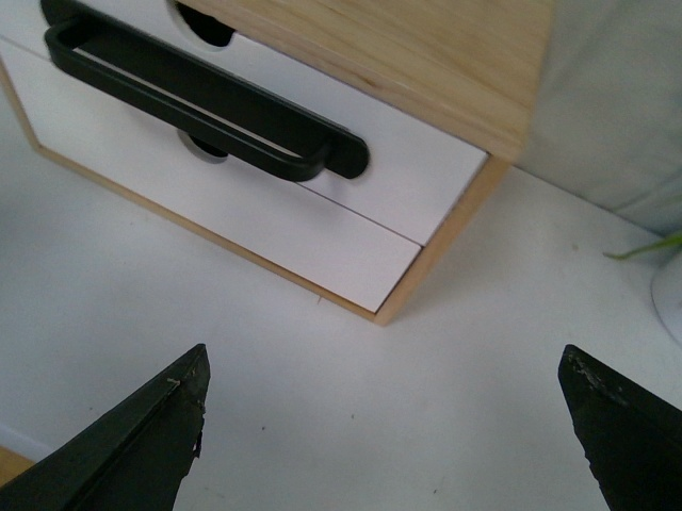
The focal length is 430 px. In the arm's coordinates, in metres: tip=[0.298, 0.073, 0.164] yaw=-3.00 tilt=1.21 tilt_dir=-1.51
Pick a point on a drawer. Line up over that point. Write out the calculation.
Drawer: pixel (282, 223)
Going straight down, the gripper lands at: (268, 510)
Error right in the image ≈ -0.020 m, after correcting for the viewing angle (in raw pixels, the point is right of the landing spot)
Error up in the image ≈ 0.171 m
Image right, in the arm's axes = (cos(yaw), sin(yaw)) = (cos(-3.00), sin(-3.00)) = (-0.990, -0.141)
Image up, in the arm's axes = (-sin(yaw), cos(yaw)) = (0.141, -0.990)
Move = error right × image right + error up × image up = -0.020 × (-0.990, -0.141) + 0.171 × (0.141, -0.990) = (0.044, -0.166) m
New position = tip + move = (0.298, 0.073) + (0.044, -0.166) = (0.342, -0.093) m
Distance to move = √(0.044² + (-0.166)²) = 0.172 m
Already lined up (within 0.02 m)? 0.172 ≥ 0.02, so no
